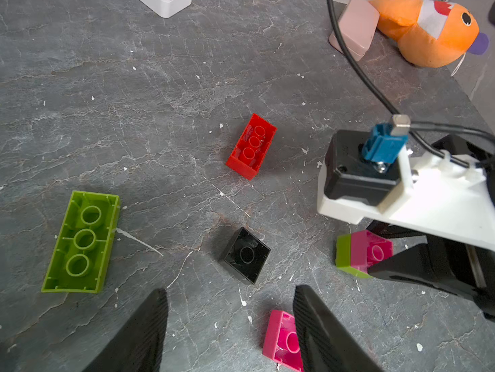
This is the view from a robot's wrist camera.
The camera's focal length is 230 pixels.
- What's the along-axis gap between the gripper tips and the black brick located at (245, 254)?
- 8.2 cm
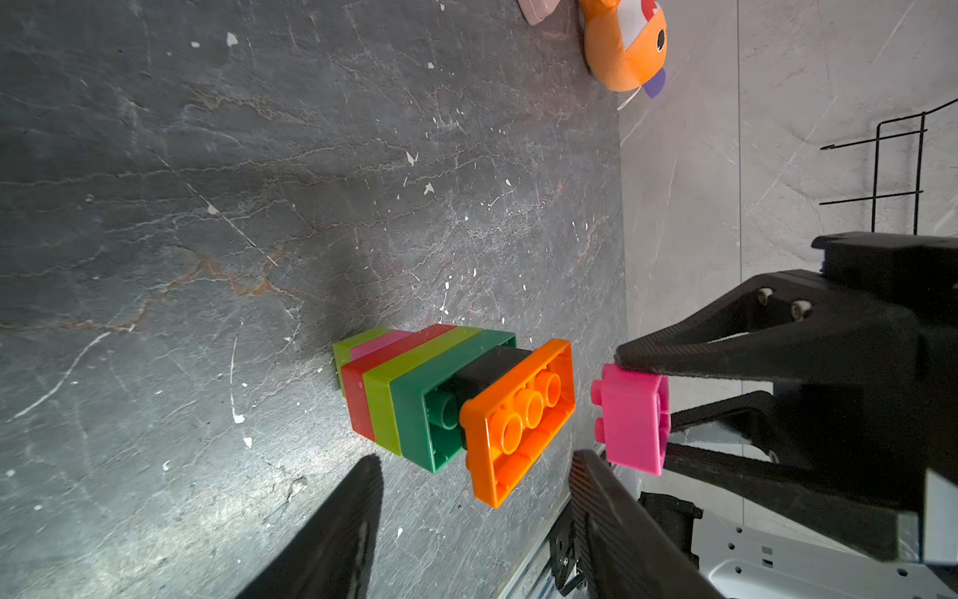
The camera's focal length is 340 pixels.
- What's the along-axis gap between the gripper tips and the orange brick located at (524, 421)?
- 2.3 cm
